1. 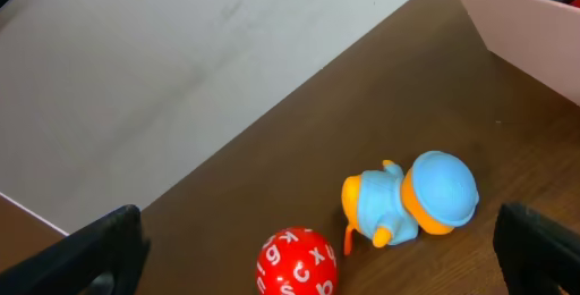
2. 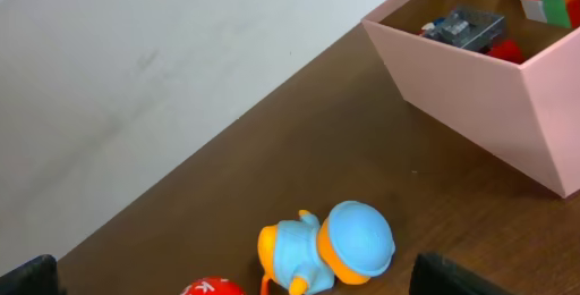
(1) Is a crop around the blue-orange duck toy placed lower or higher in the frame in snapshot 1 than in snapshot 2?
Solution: Higher
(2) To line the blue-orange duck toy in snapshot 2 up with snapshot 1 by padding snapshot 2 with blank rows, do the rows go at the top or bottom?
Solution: Bottom
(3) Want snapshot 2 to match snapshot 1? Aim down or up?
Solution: Down
